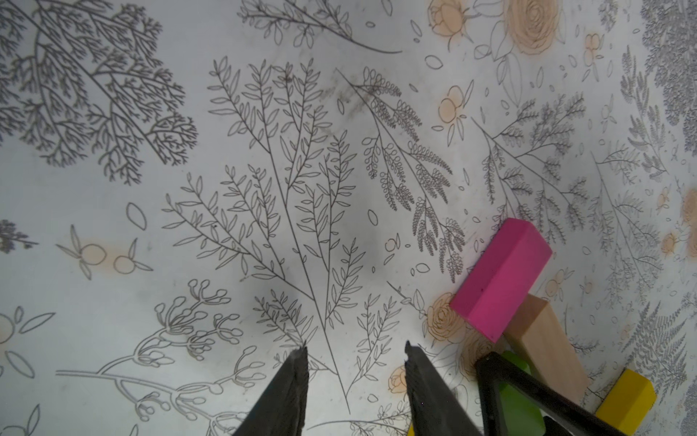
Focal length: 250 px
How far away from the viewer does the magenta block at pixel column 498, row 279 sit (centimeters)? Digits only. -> 13.0
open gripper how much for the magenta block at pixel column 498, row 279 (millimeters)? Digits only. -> 33
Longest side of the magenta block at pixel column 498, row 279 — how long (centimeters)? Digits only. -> 6.1
